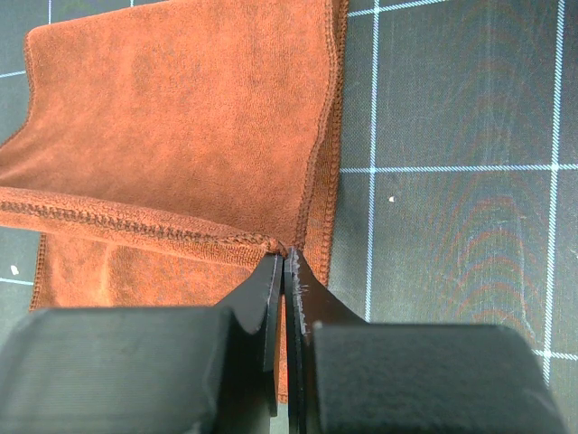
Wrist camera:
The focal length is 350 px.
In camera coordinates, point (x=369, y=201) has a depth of 9.4 inches.
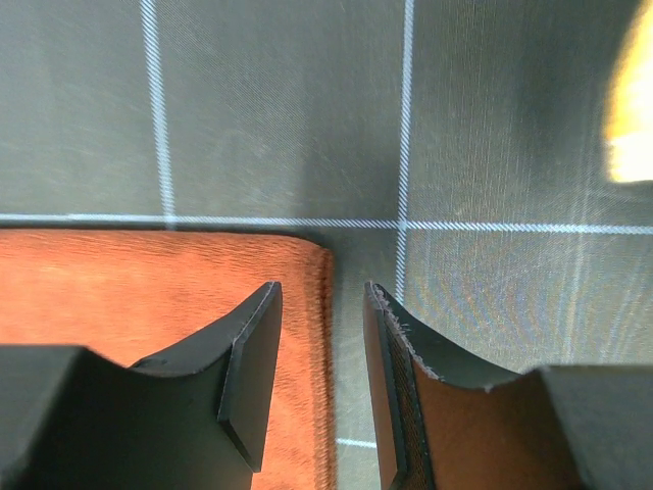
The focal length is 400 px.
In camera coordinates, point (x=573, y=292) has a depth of 6.1 inches.
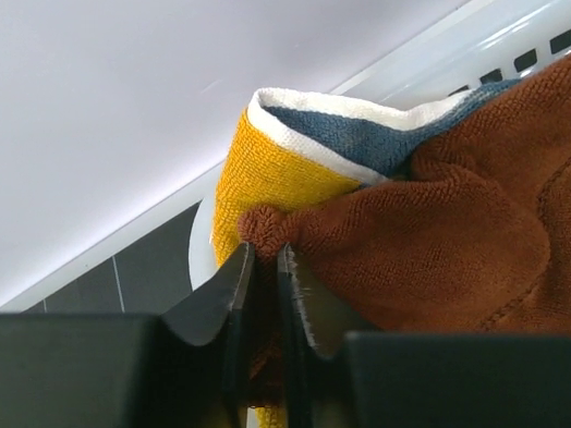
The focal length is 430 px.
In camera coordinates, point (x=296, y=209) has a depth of 5.6 inches.
